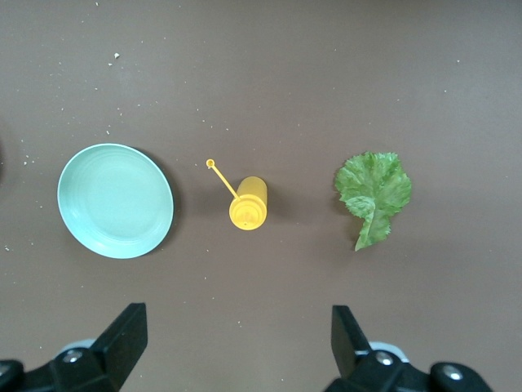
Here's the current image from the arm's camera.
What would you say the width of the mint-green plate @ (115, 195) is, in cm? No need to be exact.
Looks like 20 cm.
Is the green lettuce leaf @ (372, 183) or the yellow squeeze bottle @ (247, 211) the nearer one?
The yellow squeeze bottle, it seems.
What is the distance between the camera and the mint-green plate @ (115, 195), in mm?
That's 543 mm.
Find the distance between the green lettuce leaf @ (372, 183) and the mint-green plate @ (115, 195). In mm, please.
It comes to 436 mm.
